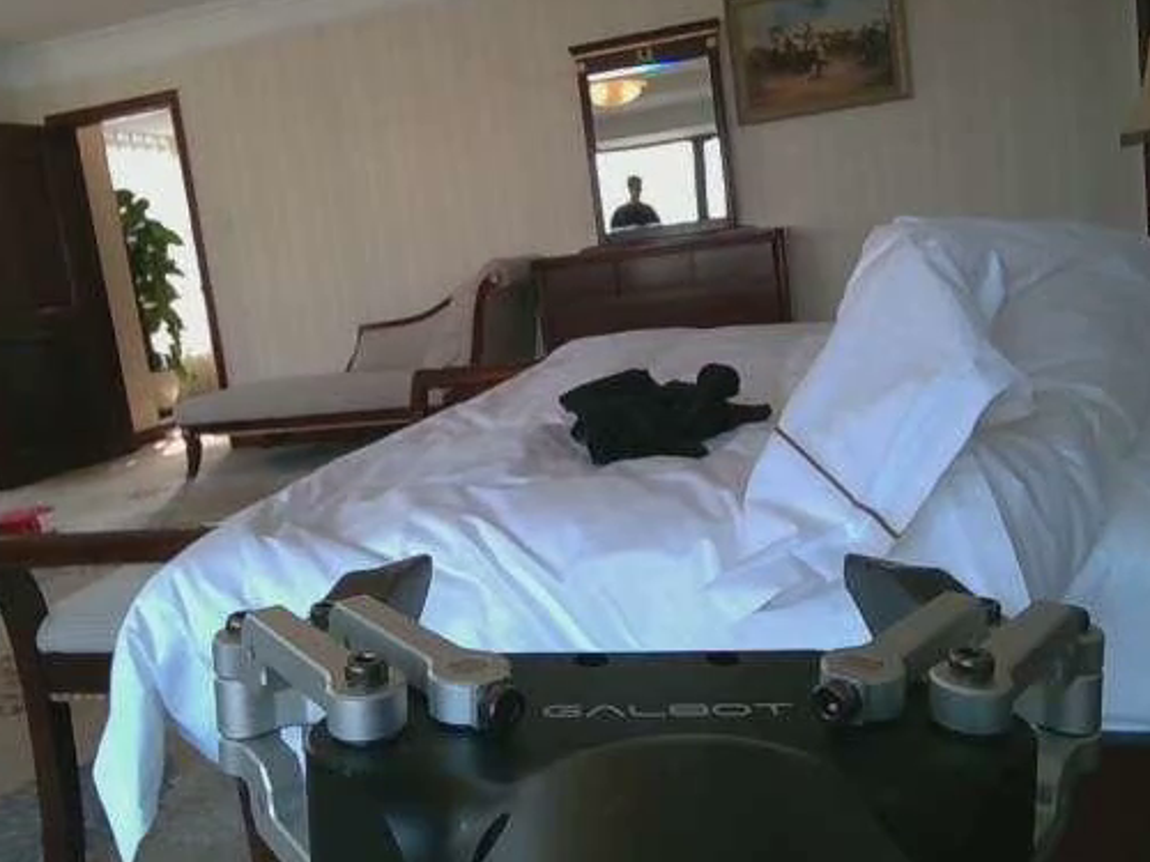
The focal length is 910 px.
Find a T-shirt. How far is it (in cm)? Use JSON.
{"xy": [647, 417], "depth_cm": 124.6}
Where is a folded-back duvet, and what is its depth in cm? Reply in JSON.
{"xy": [888, 403], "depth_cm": 80.6}
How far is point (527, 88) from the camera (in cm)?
454.7
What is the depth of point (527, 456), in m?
1.221
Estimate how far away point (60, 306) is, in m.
5.175
